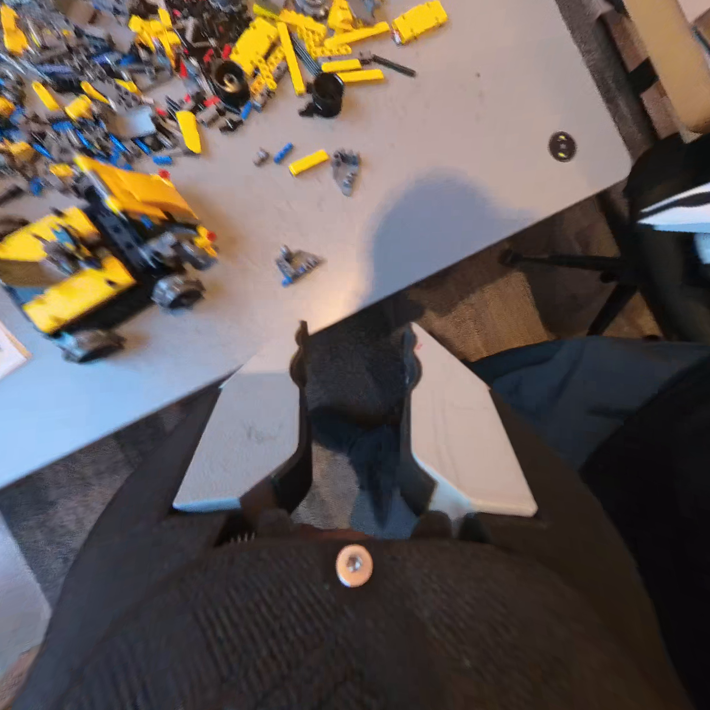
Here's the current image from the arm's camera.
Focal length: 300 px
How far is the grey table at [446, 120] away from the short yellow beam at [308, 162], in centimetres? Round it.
roughly 16 centimetres

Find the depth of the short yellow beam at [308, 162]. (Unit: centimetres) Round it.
roughly 29 centimetres

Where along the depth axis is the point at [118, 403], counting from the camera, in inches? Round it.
roughly 11 inches

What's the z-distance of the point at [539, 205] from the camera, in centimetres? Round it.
roughly 33 centimetres

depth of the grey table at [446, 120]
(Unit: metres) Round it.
roughly 0.32 metres

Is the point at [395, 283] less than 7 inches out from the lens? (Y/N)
N

